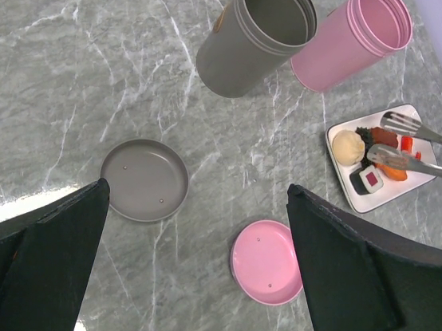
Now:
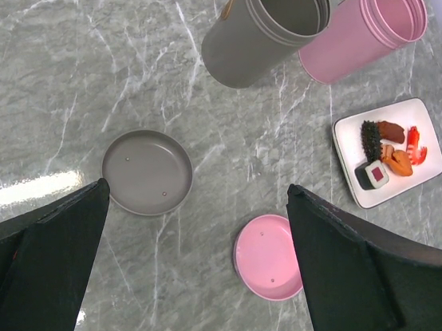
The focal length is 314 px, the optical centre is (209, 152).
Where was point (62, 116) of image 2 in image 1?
[62, 126]
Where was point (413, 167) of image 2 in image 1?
[408, 171]
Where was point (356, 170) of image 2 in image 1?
[350, 175]
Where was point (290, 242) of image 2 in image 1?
[289, 244]
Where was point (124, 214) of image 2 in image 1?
[122, 221]
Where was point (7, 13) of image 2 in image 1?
[9, 30]
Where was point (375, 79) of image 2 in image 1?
[367, 87]
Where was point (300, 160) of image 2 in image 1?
[295, 167]
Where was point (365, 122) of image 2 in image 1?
[358, 128]
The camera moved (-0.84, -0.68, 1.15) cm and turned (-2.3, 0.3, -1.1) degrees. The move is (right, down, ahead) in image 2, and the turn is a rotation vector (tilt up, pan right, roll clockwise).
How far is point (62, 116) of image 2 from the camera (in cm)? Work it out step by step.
Match in image 1: (62, 126)
Lens distortion: small
Without the rotation = (62, 126) rotated by (2.3, -0.3, 1.1) degrees = (60, 110)
Shift in y = 110 - 116 = -6 px, too small to triangulate
Depth ≈ 38.0 cm
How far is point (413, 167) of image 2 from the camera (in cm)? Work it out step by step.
Match in image 1: (408, 171)
Lens distortion: small
Without the rotation = (408, 171) rotated by (2.3, -0.3, 1.1) degrees = (405, 162)
Shift in x = 405 - 413 = -8 px, too small to triangulate
Depth ≈ 58.4 cm
